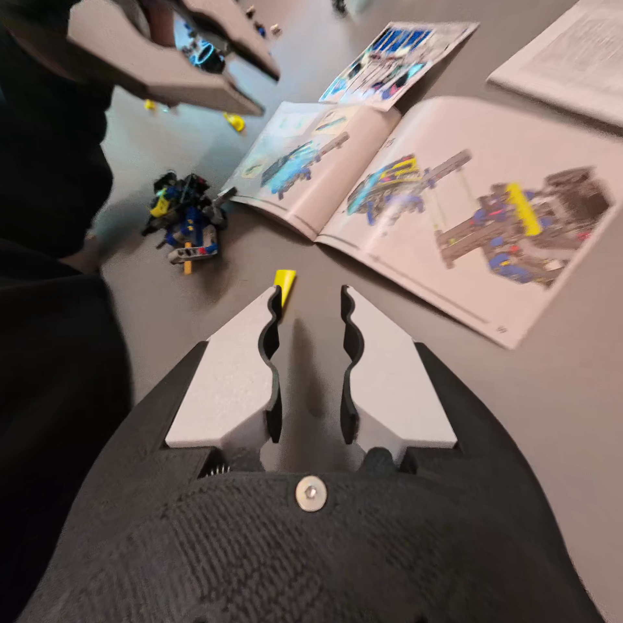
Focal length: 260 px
### please estimate depth for the bench at pixel (x=558, y=402)
Measure in millimeters. Answer in JSON.
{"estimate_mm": 105}

### Which object, the spot at pixel (x=29, y=28) or the spot at pixel (x=275, y=37), has more distance to the camera? Answer in JSON.
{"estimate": "spot at pixel (x=275, y=37)"}

### please estimate depth for the spot at pixel (x=294, y=121)
Measure in millimeters. Answer in JSON.
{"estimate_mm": 226}

### Give me the range from the camera to the spot at pixel (x=107, y=440). Measure in millimeters. Answer in JSON.
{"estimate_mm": 200}

### Compute the depth of the spot at pixel (x=303, y=203) in camera coordinates. Measure in millimeters. Answer in JSON.
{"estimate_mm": 179}

### Tell me the distance from the viewpoint to the spot at pixel (x=384, y=137). Measure in millimeters. Answer in JSON.
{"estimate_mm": 178}

